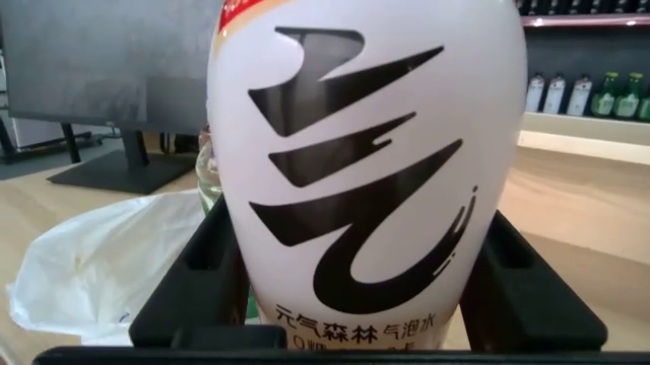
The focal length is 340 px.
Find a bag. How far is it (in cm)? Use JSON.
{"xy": [102, 269], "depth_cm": 34.2}
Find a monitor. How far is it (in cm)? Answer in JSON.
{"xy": [102, 61], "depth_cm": 60.5}
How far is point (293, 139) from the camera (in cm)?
5.8
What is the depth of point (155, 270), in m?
0.380
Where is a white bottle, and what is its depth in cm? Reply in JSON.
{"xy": [367, 173], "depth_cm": 5.8}
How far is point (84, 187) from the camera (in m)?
0.618
